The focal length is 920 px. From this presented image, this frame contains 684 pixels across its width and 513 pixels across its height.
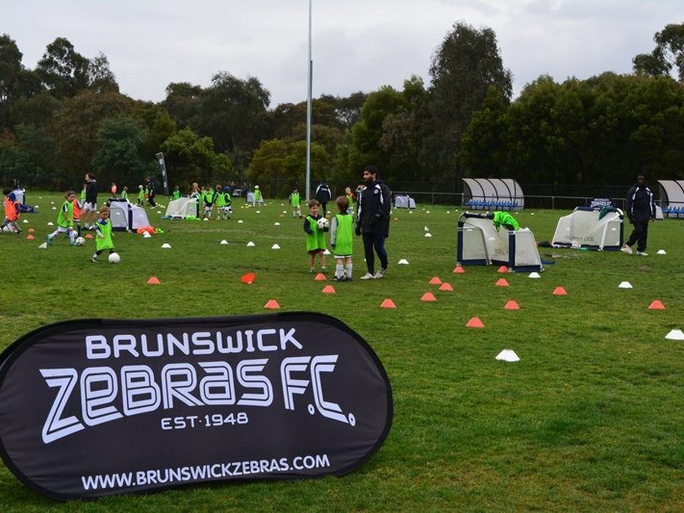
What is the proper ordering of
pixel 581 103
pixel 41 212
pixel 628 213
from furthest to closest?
pixel 581 103 → pixel 41 212 → pixel 628 213

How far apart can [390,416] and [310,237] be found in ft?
38.9

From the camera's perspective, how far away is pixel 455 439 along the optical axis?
649 cm

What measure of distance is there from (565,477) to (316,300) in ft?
26.9

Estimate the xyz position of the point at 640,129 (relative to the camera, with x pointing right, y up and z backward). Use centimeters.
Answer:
(1933, 823, -5929)

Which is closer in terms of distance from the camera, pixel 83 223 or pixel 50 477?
pixel 50 477

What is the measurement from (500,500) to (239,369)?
1.73 meters

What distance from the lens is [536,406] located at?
24.4 ft

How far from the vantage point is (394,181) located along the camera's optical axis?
7205cm

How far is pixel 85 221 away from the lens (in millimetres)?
30648

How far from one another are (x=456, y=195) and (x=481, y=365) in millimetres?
56313

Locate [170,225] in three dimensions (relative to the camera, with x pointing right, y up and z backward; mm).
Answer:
(-6270, 1127, -33548)

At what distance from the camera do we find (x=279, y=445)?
5.61 meters

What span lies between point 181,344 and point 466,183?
182ft

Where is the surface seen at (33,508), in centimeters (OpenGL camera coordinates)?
(-173, -141, -514)

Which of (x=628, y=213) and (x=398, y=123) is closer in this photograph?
(x=628, y=213)

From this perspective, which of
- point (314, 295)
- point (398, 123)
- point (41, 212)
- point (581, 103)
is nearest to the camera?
point (314, 295)

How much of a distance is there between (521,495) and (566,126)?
59534mm

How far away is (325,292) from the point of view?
47.6 ft

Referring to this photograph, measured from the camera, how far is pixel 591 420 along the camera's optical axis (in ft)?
23.0

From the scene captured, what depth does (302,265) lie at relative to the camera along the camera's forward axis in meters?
19.3

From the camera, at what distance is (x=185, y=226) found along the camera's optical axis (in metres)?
33.1

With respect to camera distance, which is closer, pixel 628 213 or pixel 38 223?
pixel 628 213
